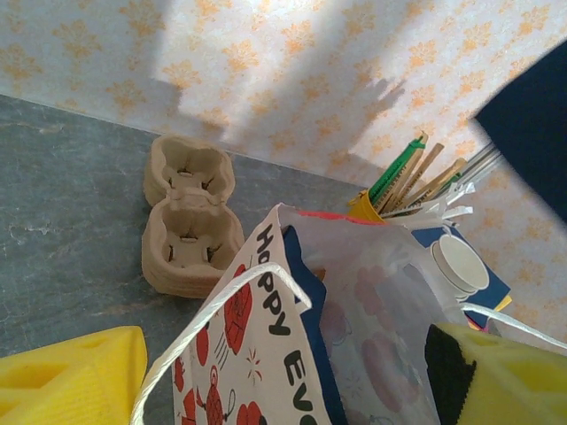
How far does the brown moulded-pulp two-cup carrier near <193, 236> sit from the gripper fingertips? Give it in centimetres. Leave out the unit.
35.3

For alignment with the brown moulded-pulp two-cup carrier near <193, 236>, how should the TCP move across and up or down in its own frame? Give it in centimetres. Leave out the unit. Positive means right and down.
(-11.1, 14.1)

